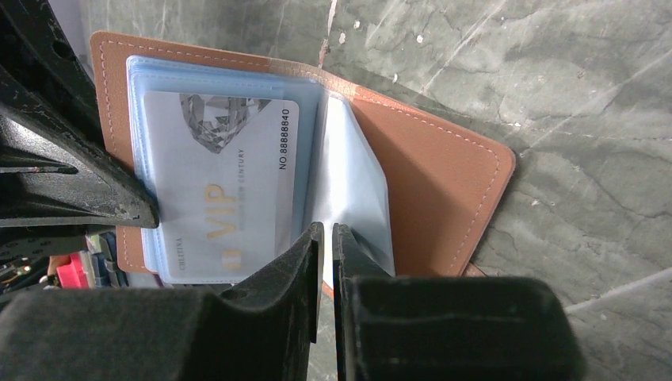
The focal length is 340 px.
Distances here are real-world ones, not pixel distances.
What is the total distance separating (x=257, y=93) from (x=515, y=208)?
0.315 ft

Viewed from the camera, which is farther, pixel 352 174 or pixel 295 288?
pixel 352 174

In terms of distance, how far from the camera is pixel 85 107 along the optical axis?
13.9 cm

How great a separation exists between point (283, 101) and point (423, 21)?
57mm

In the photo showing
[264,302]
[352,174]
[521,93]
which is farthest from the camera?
[352,174]

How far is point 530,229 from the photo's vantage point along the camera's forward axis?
98 mm

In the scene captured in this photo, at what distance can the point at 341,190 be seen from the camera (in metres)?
0.13

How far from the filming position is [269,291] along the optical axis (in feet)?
0.26

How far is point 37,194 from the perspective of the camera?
0.14 meters

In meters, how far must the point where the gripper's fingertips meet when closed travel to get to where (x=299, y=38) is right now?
0.09

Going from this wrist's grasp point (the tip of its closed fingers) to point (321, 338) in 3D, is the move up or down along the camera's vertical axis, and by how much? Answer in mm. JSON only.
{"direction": "down", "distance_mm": 66}

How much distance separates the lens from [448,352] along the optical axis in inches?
1.21

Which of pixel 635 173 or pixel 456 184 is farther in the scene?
pixel 456 184

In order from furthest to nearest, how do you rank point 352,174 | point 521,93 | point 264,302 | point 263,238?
point 263,238, point 352,174, point 521,93, point 264,302

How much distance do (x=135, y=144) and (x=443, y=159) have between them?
0.378ft

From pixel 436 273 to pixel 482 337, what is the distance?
9.5cm

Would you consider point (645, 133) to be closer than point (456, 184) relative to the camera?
Yes

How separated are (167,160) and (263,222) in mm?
48

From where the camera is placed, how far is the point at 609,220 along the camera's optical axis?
0.274 ft

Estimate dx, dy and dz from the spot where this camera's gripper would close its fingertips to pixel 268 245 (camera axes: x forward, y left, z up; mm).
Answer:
(16, 30, -9)

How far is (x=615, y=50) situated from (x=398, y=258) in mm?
91

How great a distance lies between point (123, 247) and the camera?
0.15 meters

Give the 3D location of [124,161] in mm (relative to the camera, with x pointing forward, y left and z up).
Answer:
(137, 87, 11)

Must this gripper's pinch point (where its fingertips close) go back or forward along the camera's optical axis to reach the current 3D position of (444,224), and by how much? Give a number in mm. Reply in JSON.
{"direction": "back", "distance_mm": 34}

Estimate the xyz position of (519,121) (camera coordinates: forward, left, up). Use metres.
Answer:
(0.094, -0.049, 0.019)

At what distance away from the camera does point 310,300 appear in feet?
0.33

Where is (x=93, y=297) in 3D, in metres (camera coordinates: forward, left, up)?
(0.035, 0.025, -0.011)
